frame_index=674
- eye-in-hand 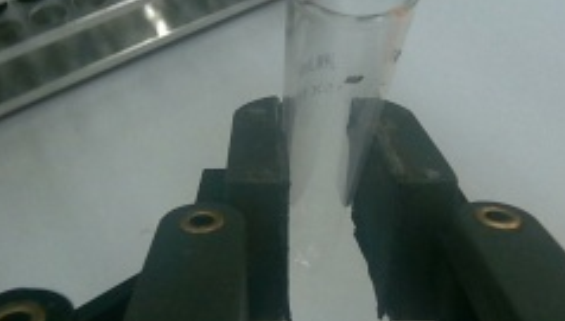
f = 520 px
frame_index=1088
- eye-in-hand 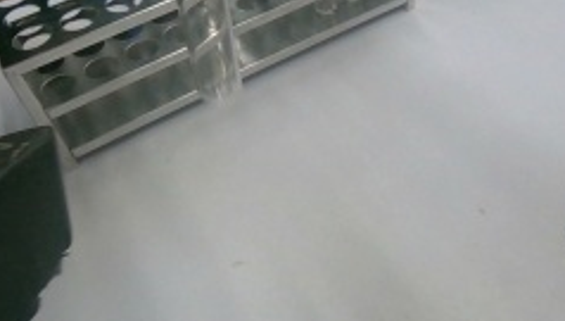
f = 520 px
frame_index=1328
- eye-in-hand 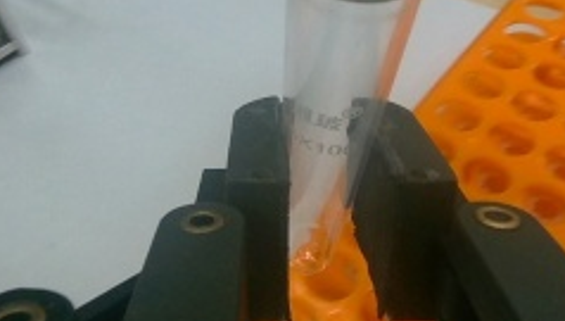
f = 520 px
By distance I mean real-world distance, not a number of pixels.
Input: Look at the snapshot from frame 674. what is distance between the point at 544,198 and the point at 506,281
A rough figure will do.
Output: About 8 in
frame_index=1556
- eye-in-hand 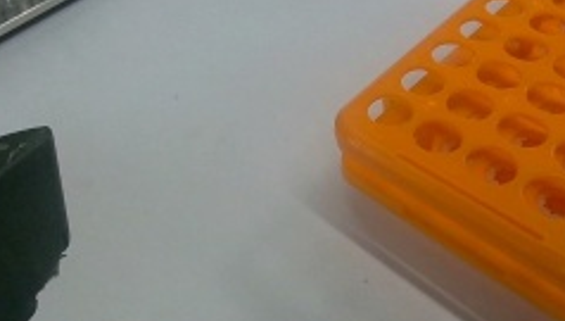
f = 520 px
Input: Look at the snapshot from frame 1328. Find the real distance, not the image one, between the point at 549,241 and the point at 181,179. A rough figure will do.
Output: About 9 in
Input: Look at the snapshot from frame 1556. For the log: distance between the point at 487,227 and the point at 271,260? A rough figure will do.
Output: About 4 in
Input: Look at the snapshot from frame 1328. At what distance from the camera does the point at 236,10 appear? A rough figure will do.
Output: About 14 in
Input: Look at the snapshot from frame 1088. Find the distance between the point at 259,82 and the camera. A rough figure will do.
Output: About 12 in
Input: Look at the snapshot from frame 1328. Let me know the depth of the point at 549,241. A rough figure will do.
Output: About 3 in
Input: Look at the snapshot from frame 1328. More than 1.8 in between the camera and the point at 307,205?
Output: Yes
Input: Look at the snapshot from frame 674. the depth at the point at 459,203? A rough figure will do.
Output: About 3 in
